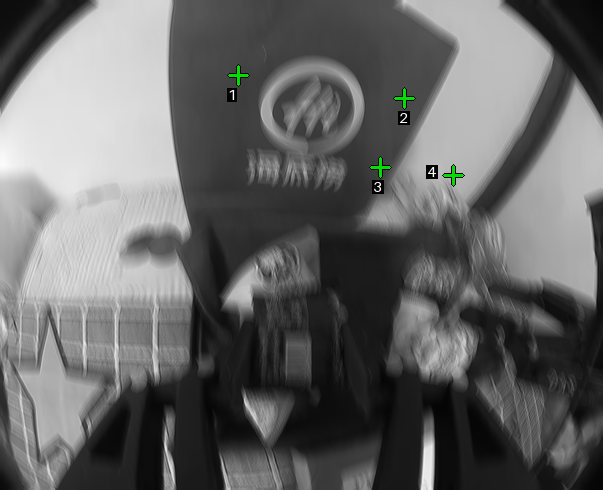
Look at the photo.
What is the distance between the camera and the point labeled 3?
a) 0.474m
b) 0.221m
b)
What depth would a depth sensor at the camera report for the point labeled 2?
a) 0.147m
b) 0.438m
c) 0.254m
a)
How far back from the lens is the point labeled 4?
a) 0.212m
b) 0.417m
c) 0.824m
b)
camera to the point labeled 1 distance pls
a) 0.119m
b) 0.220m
a)
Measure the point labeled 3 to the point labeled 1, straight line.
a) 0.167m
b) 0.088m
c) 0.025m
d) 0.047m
a)
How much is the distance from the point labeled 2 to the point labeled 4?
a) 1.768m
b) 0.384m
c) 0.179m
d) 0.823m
b)
